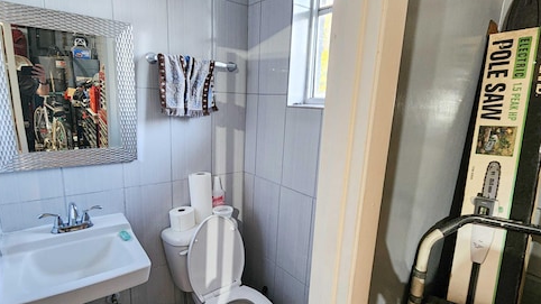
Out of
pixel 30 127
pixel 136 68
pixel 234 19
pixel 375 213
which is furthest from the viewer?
pixel 234 19

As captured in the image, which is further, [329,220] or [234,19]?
[234,19]

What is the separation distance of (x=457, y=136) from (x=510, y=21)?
32cm

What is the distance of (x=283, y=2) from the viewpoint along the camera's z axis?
1.60 metres

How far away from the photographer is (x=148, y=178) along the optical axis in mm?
1579

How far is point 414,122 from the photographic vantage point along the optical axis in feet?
2.15

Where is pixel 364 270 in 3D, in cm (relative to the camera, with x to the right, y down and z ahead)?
(20, 25, 60)

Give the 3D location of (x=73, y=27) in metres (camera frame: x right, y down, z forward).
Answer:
(-0.91, -0.57, 1.29)

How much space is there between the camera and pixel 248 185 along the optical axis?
6.35 ft

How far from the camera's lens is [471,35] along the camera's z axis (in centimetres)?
74

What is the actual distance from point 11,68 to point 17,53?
0.23 ft

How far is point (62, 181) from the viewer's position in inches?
51.8

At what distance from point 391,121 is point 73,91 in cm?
140

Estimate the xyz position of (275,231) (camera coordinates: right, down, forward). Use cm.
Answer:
(3, 50, 176)

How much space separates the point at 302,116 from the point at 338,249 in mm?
1038

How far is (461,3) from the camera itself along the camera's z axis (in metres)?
0.69

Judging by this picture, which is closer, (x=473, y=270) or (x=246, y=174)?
(x=473, y=270)

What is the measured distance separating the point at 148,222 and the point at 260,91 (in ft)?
3.38

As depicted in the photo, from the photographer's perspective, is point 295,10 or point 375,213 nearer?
point 375,213

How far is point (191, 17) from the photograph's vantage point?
63.5 inches

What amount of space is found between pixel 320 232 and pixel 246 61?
4.83 ft

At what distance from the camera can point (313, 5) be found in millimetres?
1635

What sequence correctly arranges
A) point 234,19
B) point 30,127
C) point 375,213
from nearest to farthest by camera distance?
point 375,213
point 30,127
point 234,19
